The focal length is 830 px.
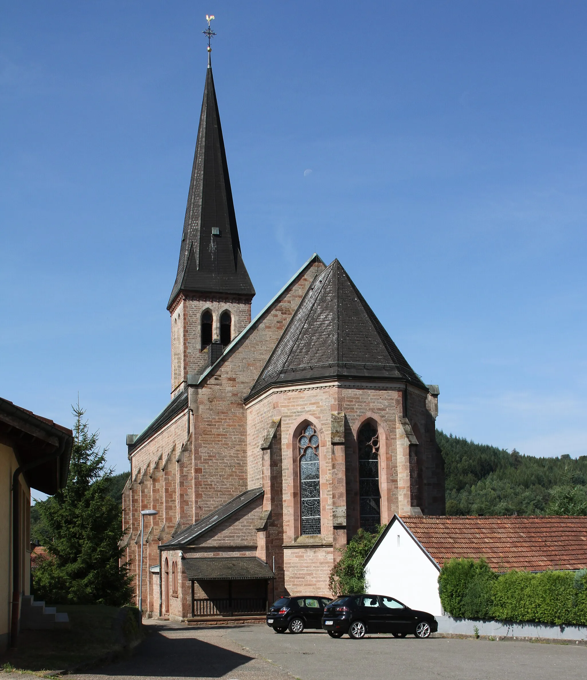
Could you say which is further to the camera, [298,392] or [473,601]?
[298,392]

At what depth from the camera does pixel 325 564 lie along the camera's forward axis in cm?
2836

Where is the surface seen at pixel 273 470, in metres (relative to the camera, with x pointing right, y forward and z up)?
(-0.74, 30.06, -4.72)

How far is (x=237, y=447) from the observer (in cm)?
3478

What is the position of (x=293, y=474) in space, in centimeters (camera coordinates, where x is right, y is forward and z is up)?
(2, 2995, -484)

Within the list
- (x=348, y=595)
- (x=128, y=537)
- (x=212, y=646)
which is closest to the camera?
(x=212, y=646)

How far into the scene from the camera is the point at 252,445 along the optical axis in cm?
3409

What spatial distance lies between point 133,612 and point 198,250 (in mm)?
27783

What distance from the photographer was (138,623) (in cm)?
2194

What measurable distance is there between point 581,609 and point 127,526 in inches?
1154

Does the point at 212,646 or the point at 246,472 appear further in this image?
the point at 246,472

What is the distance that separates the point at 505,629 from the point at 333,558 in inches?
382

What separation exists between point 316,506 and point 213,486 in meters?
6.14

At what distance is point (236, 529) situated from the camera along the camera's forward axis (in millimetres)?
30328

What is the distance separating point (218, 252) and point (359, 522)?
2258cm

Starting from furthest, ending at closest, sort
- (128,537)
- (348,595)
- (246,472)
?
(128,537)
(246,472)
(348,595)

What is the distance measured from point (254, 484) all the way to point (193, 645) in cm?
1531

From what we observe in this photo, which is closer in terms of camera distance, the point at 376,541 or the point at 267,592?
the point at 376,541

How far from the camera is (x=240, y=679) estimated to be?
11930mm

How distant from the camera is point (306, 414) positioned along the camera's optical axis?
30109 millimetres

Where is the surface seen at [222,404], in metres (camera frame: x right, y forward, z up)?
(-2.97, 34.91, -2.68)

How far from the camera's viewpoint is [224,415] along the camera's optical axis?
34844 millimetres

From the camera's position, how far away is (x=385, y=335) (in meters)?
32.8
